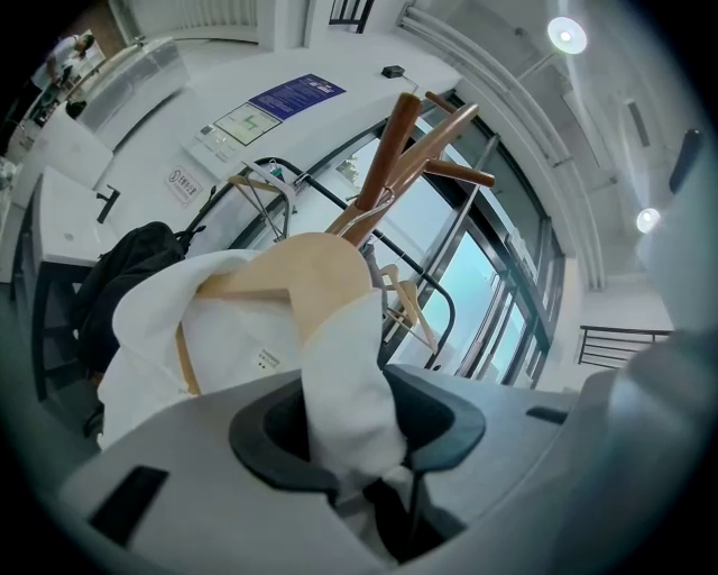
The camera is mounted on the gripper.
Query: Taking the spot at (442, 147) as the closer one, how much farther is the spot at (475, 332)? Use centimetres.
Result: I'd say 103.7 cm.
Query: Is the gap between the camera and the spot at (507, 275) smaller than 300 cm? Yes or no?
Result: yes
Query: How far away does the spot at (325, 173) sit from the point where this was shot? Use centimetres.
Result: About 94.6 cm from the camera.
Query: Camera-to-spot at (412, 234) range? Use centimetres.
Result: 112.8 cm from the camera.
Query: Could you estimate how far the spot at (487, 255) is from the camera? Use centimetres.
Result: 128.1 cm, roughly.
Query: i need the depth for the spot at (460, 299)
Use centimetres.
Result: About 117.9 cm from the camera.
Query: Compute the norm of the vector from the spot at (460, 299) to the spot at (487, 255). Use centimetres.
Result: Close to 53.2 cm.
Query: So how far is the spot at (325, 173) from the spot at (475, 332)? Use centimetres.
Result: Straight line: 162.9 cm.
